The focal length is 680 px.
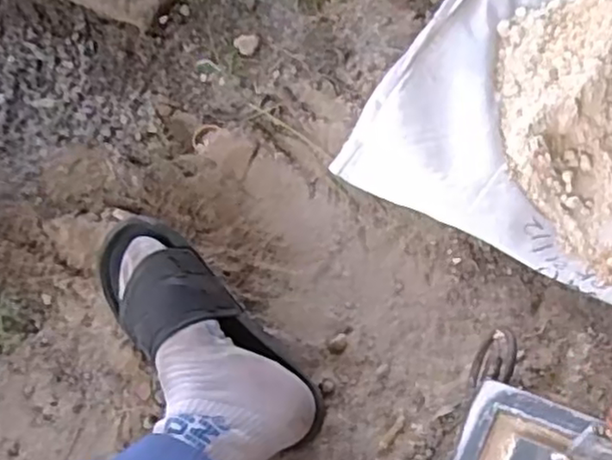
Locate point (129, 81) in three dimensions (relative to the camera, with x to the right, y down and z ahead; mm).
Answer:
(-212, -176, 914)

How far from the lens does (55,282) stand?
0.805 meters

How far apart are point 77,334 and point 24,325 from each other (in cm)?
6.0

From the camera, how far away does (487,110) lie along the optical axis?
2.593 ft

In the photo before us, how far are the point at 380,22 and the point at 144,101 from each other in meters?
0.315

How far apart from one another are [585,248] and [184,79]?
53.2cm

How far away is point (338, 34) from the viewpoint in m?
0.924

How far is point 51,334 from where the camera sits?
78.3cm

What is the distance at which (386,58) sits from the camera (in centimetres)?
89.2

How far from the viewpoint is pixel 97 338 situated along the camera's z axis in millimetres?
771

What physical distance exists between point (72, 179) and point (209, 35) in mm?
252

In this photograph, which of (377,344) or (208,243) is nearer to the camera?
(377,344)

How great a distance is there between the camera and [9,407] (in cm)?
75.0

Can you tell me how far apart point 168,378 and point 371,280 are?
0.822ft

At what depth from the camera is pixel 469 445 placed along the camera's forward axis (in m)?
0.533

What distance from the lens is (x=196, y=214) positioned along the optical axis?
32.61 inches

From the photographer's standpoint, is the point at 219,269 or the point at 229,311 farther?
the point at 219,269

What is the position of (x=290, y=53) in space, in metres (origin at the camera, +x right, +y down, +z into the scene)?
(-0.015, -0.220, 0.920)

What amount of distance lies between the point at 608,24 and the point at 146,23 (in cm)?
56.0

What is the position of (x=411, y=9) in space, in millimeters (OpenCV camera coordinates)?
(141, -279, 917)
